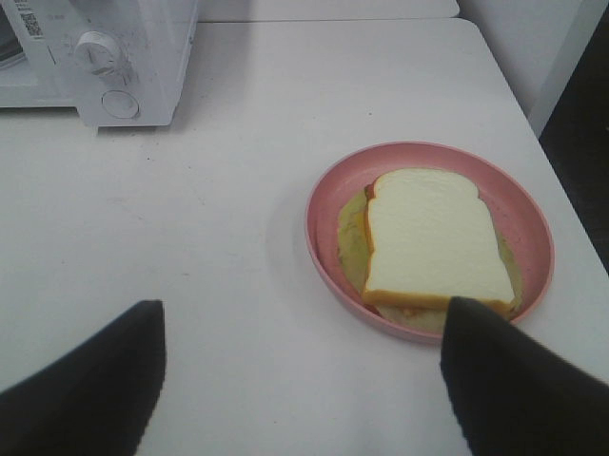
From where this photo was taken, how far away is the surface at (54, 297)? Report lengths in metres. Answer: 0.40 m.
From where this photo was taken, how far away is the surface at (124, 416)? Report lengths in metres. Answer: 0.09 m.
From where this photo was taken, how far away is the surface at (429, 367)? Report lengths in metres. Answer: 0.35 m.
From where this photo was taken, how far away is the surface at (301, 56)? Report lengths in metres. Answer: 0.63 m.
From where this photo was taken, how far away is the surface at (449, 414)? Report lengths in metres. Answer: 0.33 m.
From where this photo was taken, how far away is the surface at (27, 276)? Report lengths in metres. Answer: 0.41 m.
How much distance separates the camera from the surface at (434, 27)? Report lengths in metres. Answer: 0.68 m.
